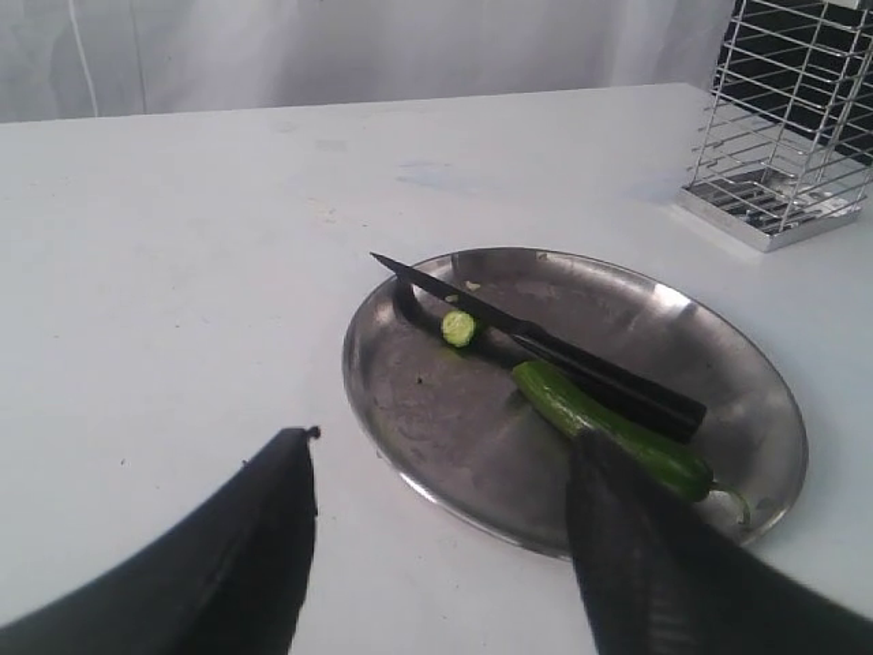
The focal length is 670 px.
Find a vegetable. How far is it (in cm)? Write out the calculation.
Pixel: (553, 393)
Edge pixels: (512, 372), (708, 490)
Size in pixels = √((708 − 512)² + (490 − 372)²) = 229 px
True size ≈ 10.9 cm
Distance = focal length × true size ÷ size in pixels = 670 × 10.9 ÷ 229 = 31.9 cm
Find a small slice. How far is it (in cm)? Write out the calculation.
Pixel: (457, 328)
Edge pixels: (445, 315), (471, 341)
Size in pixels = √((471 − 445)² + (341 − 315)²) = 37 px
True size ≈ 2.2 cm
Distance = focal length × true size ÷ size in pixels = 670 × 2.2 ÷ 37 = 39.8 cm
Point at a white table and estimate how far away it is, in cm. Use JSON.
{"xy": [178, 272], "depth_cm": 43.9}
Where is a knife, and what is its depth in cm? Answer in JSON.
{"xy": [573, 362], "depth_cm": 37.2}
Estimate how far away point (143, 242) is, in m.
0.469
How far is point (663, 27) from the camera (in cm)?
91.7
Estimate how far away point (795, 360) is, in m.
0.423
